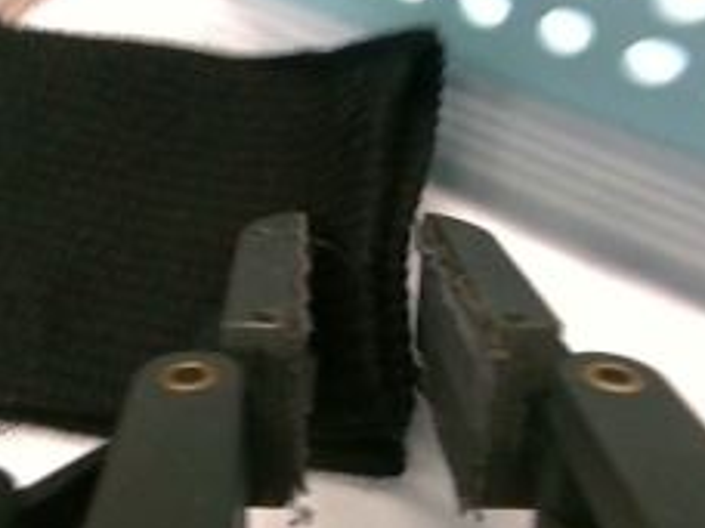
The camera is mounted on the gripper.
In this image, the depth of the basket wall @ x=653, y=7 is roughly 10 cm.
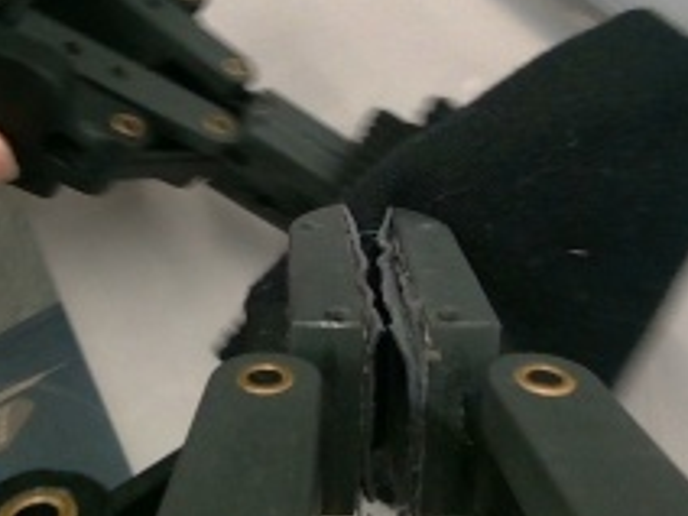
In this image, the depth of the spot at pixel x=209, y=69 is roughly 16 cm.
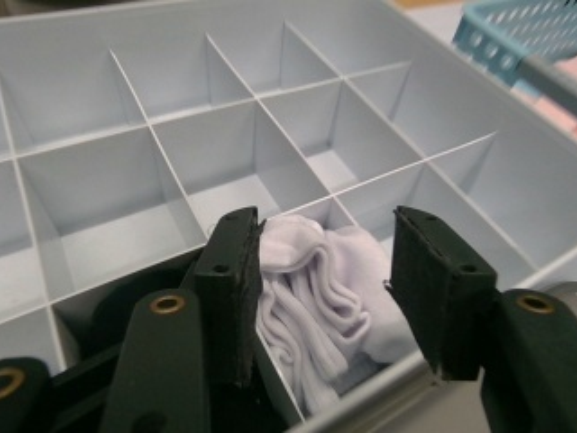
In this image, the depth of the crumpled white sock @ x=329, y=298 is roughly 15 cm.
